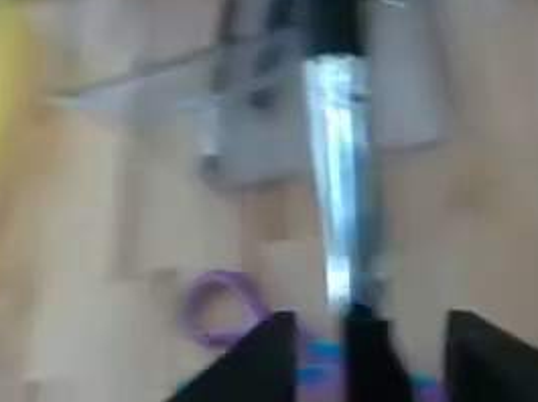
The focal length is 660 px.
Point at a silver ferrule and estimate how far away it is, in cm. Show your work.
Location: (335, 74)
Opposite edges: (334, 56), (355, 301)
Size in the image = √((355 − 334)² + (301 − 56)²) = 246 px
Real size ≈ 4.1 cm
Distance from the camera = focal length × real size ÷ size in the image = 660 × 4.1 ÷ 246 = 11.0 cm
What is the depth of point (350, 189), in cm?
10.7
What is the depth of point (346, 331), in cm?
10.1
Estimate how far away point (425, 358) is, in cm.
25.2
